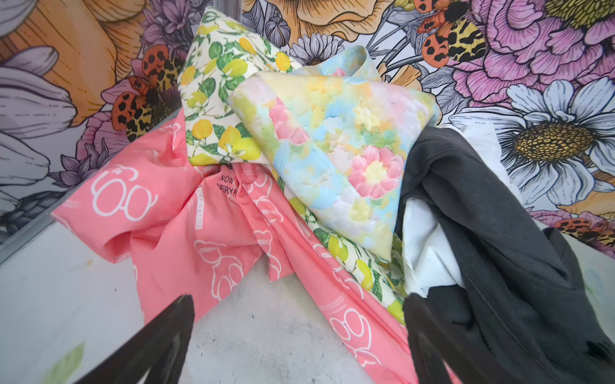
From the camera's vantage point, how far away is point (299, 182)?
0.614 ft

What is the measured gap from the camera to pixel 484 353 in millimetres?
64

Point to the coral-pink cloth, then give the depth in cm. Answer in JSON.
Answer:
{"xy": [186, 225], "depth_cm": 17.8}

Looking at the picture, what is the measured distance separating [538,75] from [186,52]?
1.896 ft

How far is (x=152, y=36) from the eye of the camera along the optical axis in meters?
0.300

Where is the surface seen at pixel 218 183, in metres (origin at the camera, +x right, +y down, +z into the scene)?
(-0.082, -0.002, 0.218)

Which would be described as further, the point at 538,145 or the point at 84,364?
the point at 538,145

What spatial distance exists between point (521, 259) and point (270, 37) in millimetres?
488

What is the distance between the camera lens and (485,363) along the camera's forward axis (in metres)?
0.061

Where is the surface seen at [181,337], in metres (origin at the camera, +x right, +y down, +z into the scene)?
(-0.046, 0.055, 0.084)

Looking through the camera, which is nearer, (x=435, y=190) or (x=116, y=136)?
(x=435, y=190)

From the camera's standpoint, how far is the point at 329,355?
0.226 metres

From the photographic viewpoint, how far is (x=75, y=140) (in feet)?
0.857

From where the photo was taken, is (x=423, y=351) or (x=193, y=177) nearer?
(x=423, y=351)

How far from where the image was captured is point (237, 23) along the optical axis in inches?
10.32

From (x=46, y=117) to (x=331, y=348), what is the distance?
37.7 cm

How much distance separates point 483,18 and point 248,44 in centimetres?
35.4

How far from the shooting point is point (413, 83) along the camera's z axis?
16.08 inches
